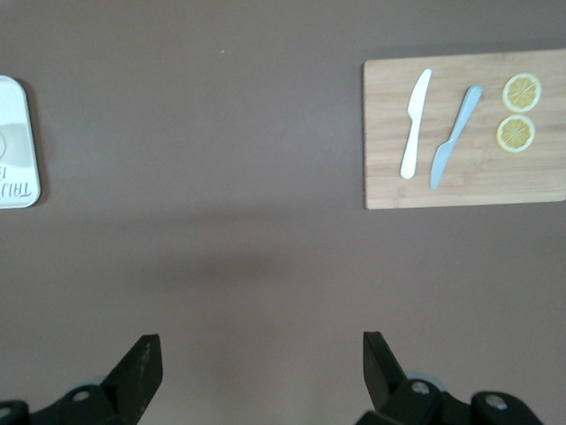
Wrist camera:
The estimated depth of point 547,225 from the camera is 57.9 cm.
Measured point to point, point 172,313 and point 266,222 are 24.3 cm apart.
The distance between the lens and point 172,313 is 62.5 cm.
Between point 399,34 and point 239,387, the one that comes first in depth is point 399,34.
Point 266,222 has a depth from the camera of 59.5 cm.
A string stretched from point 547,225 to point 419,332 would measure 28.6 cm.
